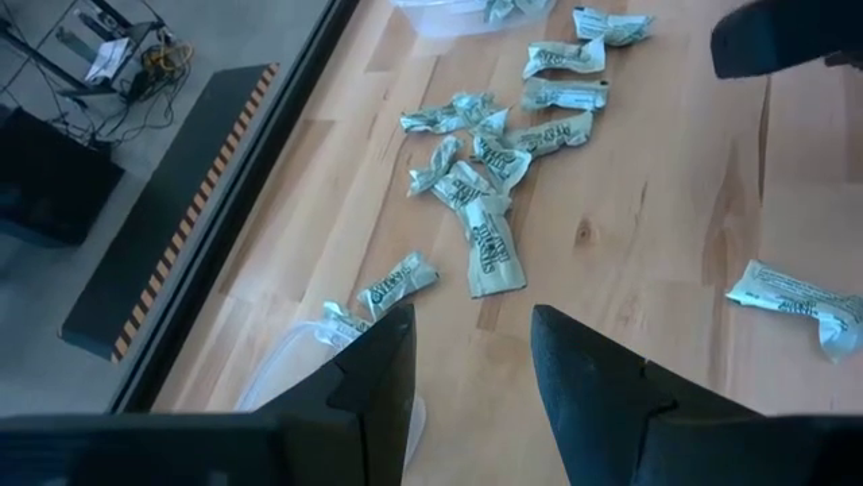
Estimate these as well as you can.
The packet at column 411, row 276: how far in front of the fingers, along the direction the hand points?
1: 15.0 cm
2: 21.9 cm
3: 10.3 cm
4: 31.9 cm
1
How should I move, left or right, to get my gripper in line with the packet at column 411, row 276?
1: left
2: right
1
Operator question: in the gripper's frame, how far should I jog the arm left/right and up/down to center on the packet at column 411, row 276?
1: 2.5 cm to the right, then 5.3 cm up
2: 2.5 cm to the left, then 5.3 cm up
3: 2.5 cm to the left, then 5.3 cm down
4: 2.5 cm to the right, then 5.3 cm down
3
